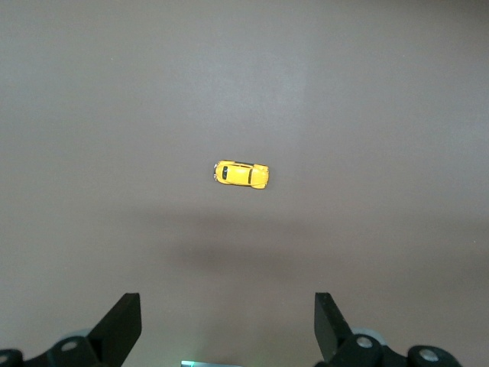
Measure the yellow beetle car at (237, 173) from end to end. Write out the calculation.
Physical span ≈ 10.7 cm
Endpoints: (214, 170), (268, 177)
Span in pixels = √((268 - 214)² + (177 - 170)²) = 54 px
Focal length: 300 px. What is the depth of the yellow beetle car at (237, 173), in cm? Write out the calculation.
Distance = focal length × physical span / span in pixels = 300 × 10.7 / 54 = 59.4 cm
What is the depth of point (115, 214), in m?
0.616
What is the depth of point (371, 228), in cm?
62.9
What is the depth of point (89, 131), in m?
0.589
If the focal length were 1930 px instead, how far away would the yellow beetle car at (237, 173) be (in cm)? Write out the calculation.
Distance = focal length × physical span / span in pixels = 1930 × 10.7 / 54 = 382.4 cm
